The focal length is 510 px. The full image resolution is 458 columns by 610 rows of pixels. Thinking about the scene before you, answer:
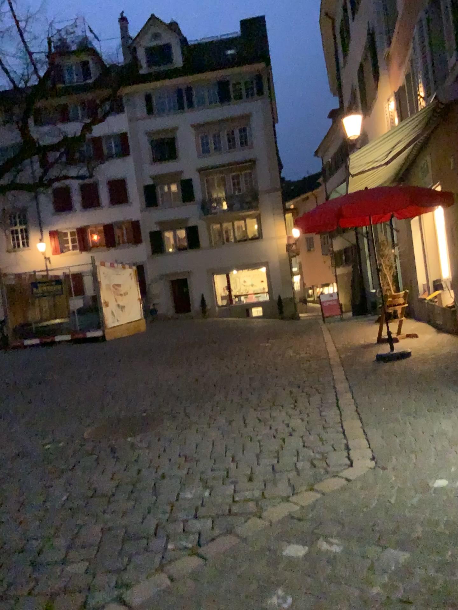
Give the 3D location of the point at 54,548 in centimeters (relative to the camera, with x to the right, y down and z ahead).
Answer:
(-90, 130, 264)

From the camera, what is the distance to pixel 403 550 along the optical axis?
214 cm

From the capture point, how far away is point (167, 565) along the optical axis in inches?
92.4

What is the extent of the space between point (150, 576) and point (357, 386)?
305 cm

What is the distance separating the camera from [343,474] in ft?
9.90

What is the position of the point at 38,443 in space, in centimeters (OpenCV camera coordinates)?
(-165, 126, 439)

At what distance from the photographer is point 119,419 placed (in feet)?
16.0

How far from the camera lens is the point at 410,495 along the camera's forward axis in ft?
8.56

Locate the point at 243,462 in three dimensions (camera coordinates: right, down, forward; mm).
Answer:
(105, 1117, 3451)

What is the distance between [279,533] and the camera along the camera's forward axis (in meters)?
2.45

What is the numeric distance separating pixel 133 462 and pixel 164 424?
2.91 ft

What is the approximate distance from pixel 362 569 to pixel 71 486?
2.11 metres

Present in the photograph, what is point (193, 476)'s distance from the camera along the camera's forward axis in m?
3.32

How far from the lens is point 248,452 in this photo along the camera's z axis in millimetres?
3625

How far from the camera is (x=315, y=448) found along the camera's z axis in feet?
11.6
